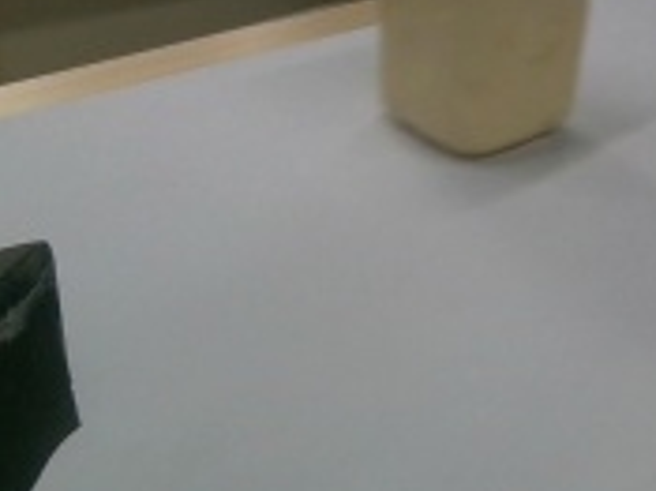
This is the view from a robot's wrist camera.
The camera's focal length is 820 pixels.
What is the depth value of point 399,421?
10.0 inches
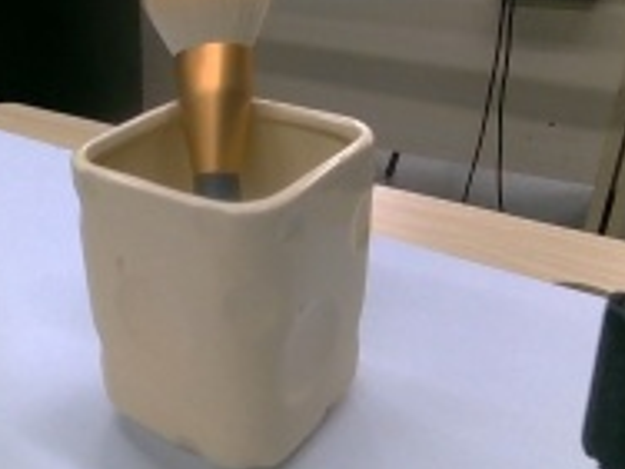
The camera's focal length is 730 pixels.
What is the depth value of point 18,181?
18.2 inches
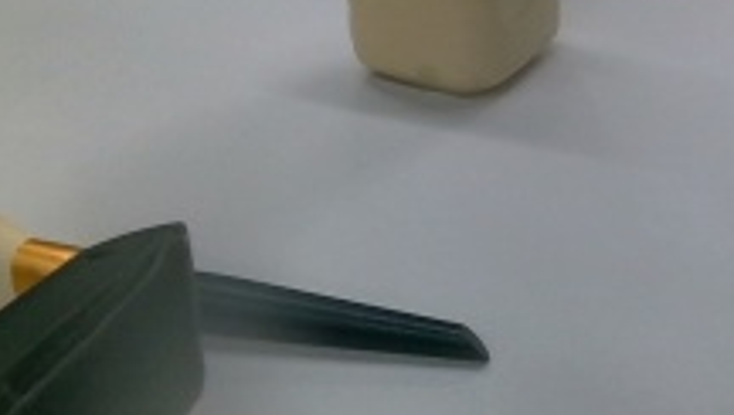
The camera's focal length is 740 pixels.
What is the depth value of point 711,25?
13.9 inches
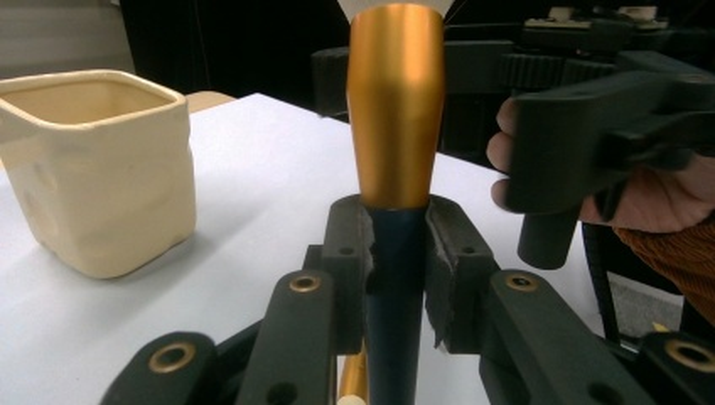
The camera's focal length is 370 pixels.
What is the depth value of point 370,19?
2.9 inches
